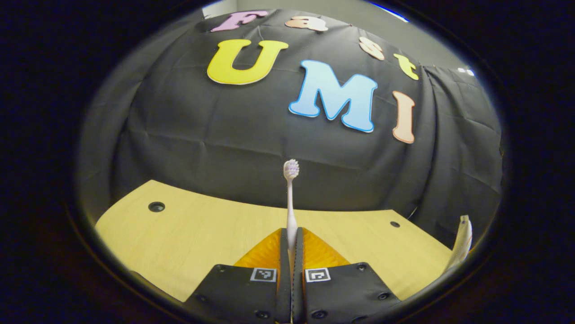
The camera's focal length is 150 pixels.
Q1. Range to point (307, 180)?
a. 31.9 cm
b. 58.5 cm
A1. b

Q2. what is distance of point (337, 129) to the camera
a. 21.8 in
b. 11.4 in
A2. a

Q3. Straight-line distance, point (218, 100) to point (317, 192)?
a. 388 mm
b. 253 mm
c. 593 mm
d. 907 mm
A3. c

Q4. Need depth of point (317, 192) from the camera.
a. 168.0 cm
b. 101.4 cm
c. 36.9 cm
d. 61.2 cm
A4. d

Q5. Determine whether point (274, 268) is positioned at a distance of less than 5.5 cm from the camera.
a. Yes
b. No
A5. b

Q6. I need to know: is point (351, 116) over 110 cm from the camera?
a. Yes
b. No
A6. b

